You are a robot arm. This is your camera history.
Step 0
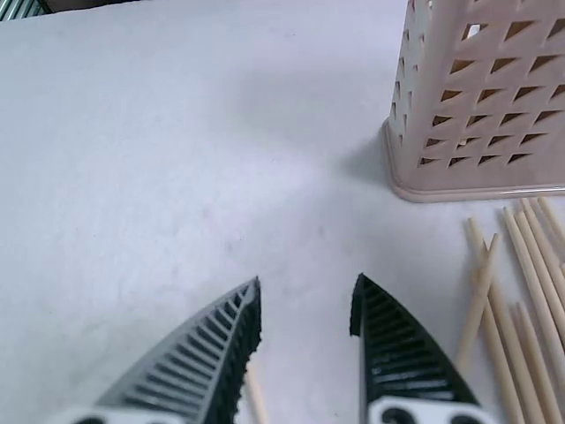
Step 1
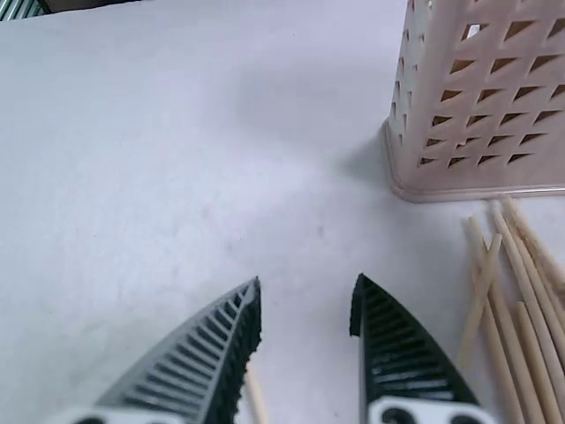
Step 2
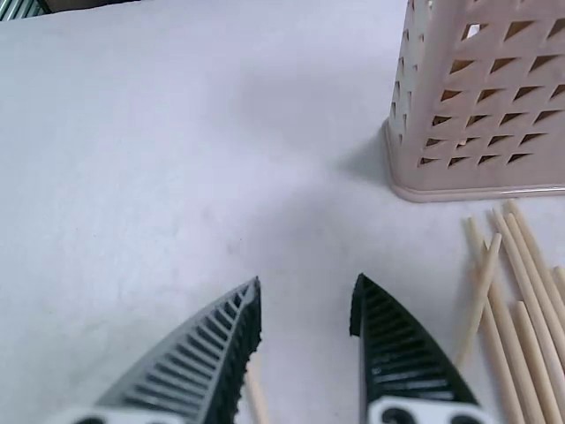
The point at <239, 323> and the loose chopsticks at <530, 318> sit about 19.6 cm from each other.
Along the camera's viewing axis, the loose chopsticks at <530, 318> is 22.7 cm out.
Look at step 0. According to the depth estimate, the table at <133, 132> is 32.9 cm from the camera.
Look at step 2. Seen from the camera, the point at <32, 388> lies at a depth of 22.8 cm.
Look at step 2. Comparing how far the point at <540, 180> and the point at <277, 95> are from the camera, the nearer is the point at <540, 180>.
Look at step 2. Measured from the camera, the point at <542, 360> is 21.1 cm away.
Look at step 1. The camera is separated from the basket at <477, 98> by 20.3 cm.
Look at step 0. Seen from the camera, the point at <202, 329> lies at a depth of 10.1 cm.
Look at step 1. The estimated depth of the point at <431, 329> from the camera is 22.6 cm.
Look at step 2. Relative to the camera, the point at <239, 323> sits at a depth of 10.7 cm.
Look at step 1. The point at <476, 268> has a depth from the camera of 24.3 cm.
